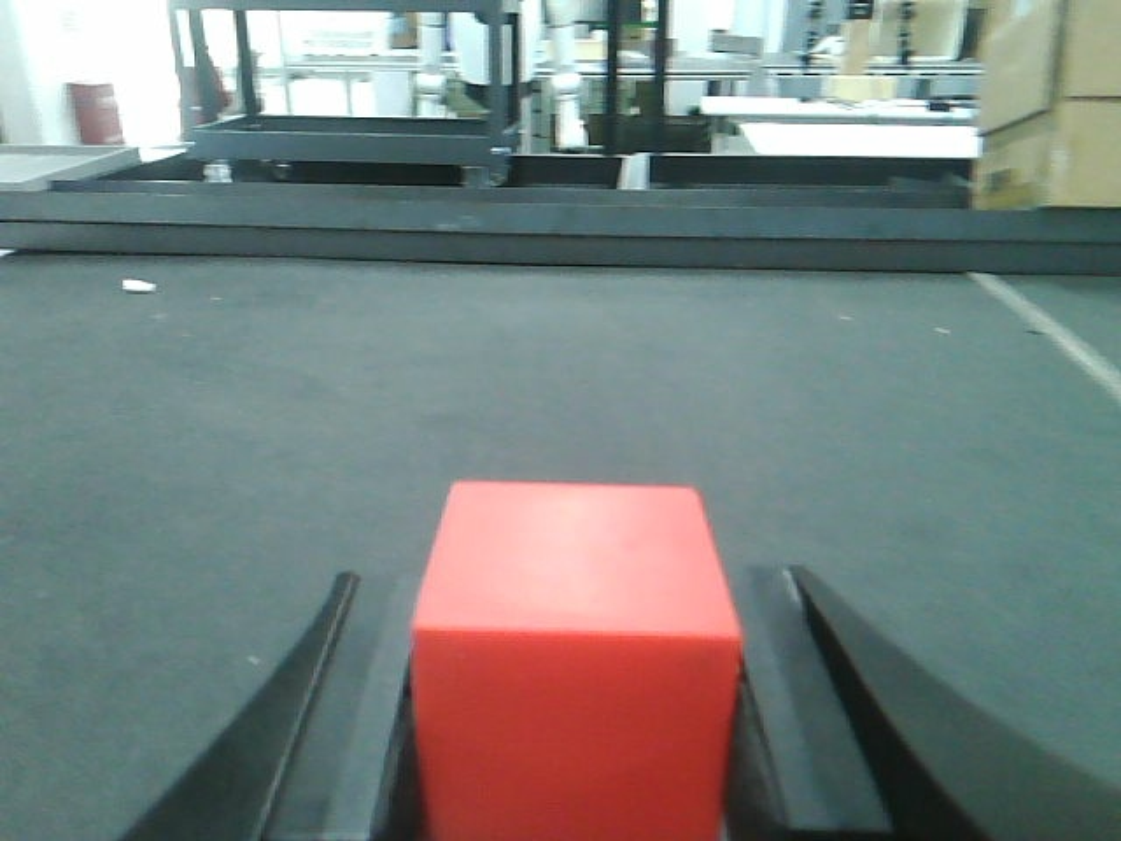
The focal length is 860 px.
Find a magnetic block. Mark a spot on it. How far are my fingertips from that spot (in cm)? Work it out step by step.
Where the fingertips would meet: pixel (560, 606), depth ≈ 12.0 cm
Magnetic block: pixel (578, 640), depth ≈ 8.9 cm
Forward = object depth - fingertip depth = 8.9 - 12.0 = -3.1 cm
Right of the fingertips ≈ 0.2 cm
Down from the fingertips ≈ -0.4 cm
Straight-line distance = √(forward² + right² + down²) = √((-3.1)² + 0.2² + (-0.4)²) = 3.1 cm
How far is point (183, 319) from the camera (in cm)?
88.5
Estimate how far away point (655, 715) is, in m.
0.093
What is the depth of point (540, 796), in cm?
9.6
